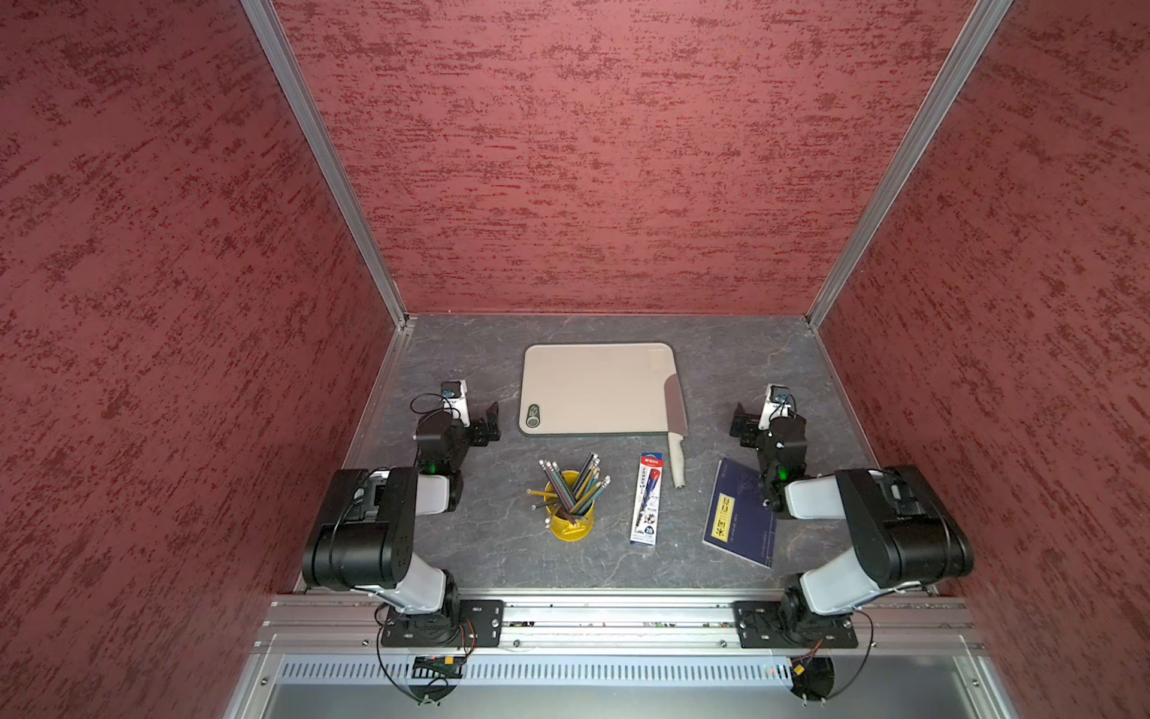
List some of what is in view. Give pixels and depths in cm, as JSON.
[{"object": "yellow pencil cup", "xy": [562, 526], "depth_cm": 78.3}, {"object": "aluminium front rail frame", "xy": [906, 664], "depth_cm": 75.8}, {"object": "pencils bunch in cup", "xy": [570, 504], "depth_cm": 81.6}, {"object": "red blue pencil box", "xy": [648, 482], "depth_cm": 90.7}]
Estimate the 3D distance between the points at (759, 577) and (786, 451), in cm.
27.2
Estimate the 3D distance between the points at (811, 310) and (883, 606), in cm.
75.3
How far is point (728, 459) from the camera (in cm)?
94.8
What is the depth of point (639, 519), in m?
0.86
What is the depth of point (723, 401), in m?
1.06
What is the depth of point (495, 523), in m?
0.87
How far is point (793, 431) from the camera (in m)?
0.73
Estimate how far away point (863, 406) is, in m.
1.07
